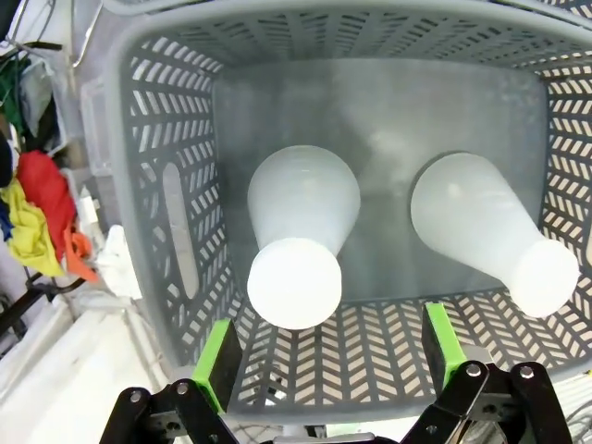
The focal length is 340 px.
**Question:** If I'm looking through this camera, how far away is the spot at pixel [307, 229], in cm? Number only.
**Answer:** 15.0

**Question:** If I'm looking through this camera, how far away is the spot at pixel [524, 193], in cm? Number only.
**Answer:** 24.8

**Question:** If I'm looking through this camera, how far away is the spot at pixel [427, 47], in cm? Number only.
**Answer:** 18.1

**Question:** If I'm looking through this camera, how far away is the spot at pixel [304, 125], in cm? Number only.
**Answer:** 24.0

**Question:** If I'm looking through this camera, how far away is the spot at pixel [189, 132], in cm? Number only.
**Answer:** 20.0

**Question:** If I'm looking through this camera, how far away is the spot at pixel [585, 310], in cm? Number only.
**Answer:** 18.9

